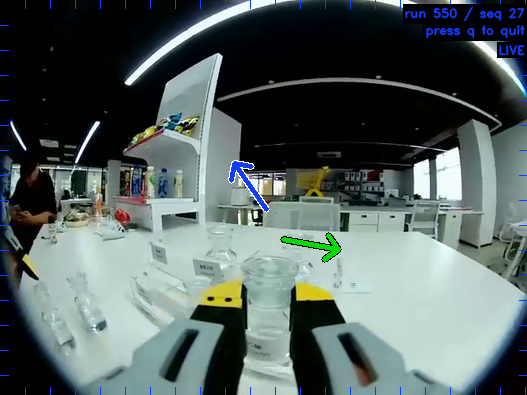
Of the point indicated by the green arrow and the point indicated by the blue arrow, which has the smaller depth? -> The point indicated by the green arrow.
